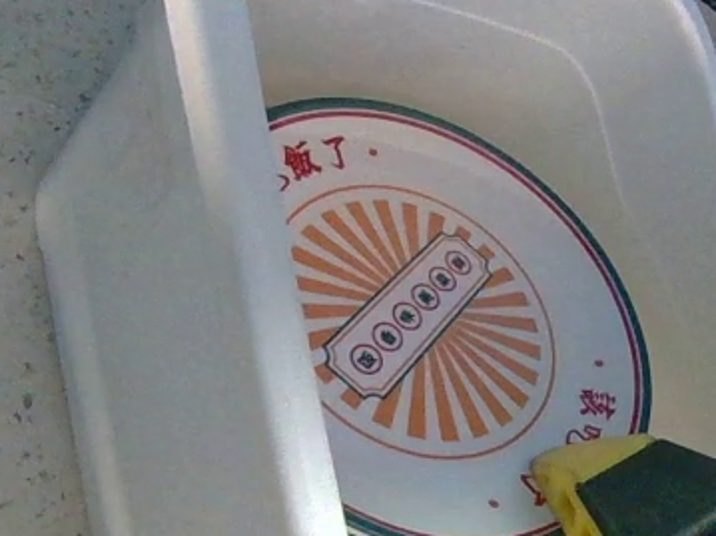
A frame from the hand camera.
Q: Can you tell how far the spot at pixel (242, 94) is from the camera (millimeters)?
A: 160
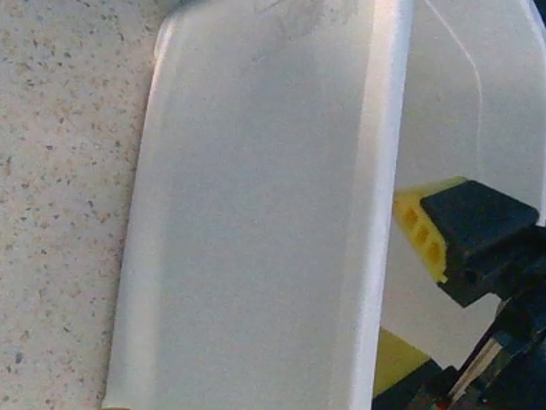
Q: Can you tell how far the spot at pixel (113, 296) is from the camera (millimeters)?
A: 309
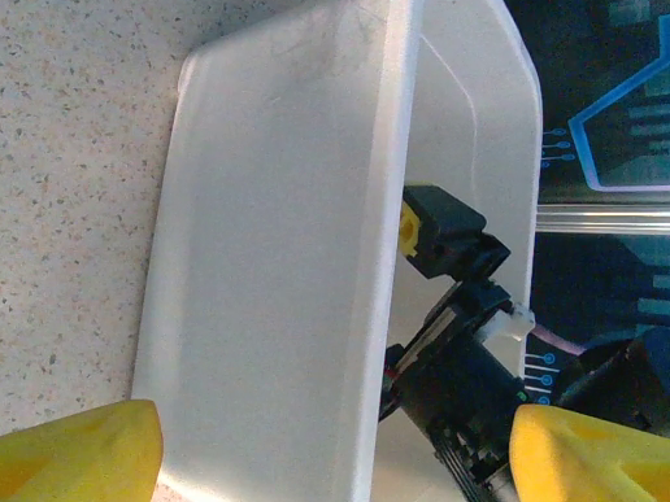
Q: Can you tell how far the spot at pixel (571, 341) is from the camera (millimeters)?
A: 857
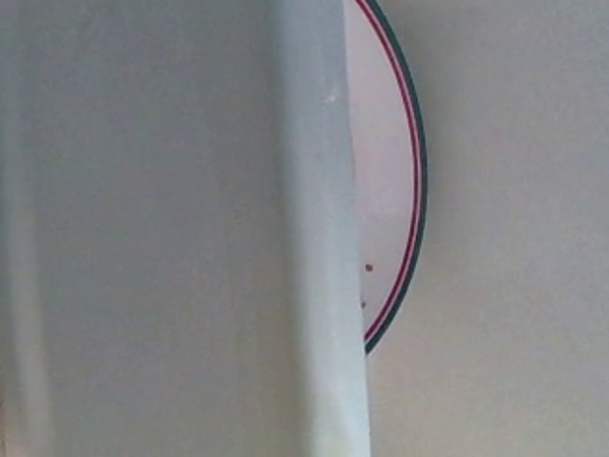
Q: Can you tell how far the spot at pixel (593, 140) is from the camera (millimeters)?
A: 289
